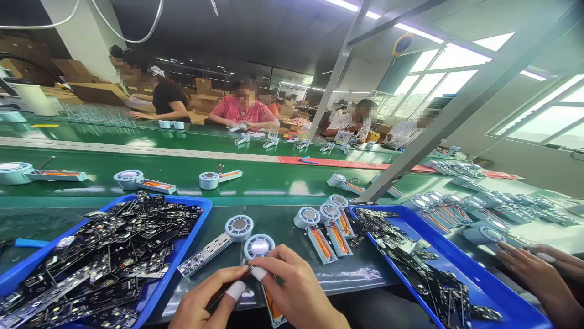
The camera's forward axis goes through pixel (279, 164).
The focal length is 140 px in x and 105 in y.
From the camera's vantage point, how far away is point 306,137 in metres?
1.092

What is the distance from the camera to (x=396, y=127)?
6.114 feet

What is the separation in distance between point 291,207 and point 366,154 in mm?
4678

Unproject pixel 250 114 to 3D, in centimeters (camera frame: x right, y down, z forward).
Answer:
(-23.0, -52.6, 113.7)

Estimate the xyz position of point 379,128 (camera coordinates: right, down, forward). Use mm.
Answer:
(2290, -1119, 3302)

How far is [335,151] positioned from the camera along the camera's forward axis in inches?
48.85

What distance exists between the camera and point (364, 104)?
143.6cm

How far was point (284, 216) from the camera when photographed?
0.412 metres

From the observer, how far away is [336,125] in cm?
153.3

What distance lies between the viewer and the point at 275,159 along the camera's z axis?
2.541ft

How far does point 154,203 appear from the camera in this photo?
363 mm

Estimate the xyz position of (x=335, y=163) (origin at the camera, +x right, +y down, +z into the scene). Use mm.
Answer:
(328, -12, 845)

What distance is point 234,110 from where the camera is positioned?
3.590 ft
